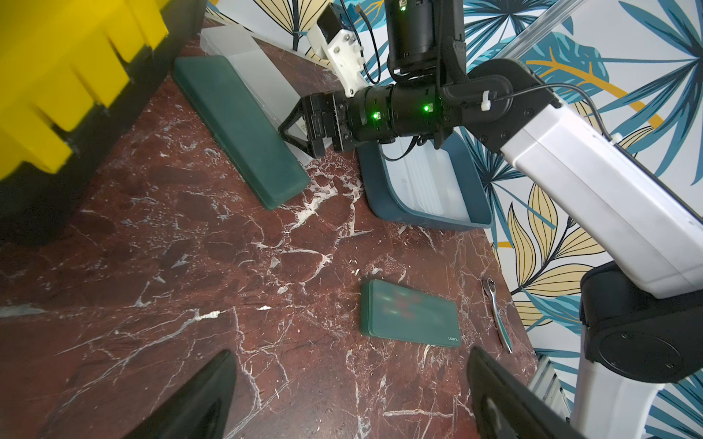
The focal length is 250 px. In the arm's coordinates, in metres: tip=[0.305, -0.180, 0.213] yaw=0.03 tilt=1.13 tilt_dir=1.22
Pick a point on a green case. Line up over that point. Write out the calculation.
Green case: pixel (245, 134)
Where the gripper would land: (220, 365)
Error right in the image ~ -0.036 m, ignoring height (the point only appears right of the landing spot because of the viewpoint)
Error up in the image ~ 0.234 m
Image right, in the arm's axes = (cos(yaw), sin(yaw)) = (cos(0.03), sin(0.03)) = (1.000, 0.030)
Image up, in the arm's axes = (-sin(yaw), cos(yaw)) = (-0.030, 1.000)
Move = error right * image right + error up * image up = -0.036 * (1.000, 0.030) + 0.234 * (-0.030, 1.000) = (-0.043, 0.233) m
Goal = tip + move = (0.305, -0.180) + (-0.043, 0.233) = (0.262, 0.053) m
Length of the move = sqrt((-0.043)**2 + 0.233**2) = 0.237 m
Lined up already (within 0.02 m)? 0.237 >= 0.02, so no
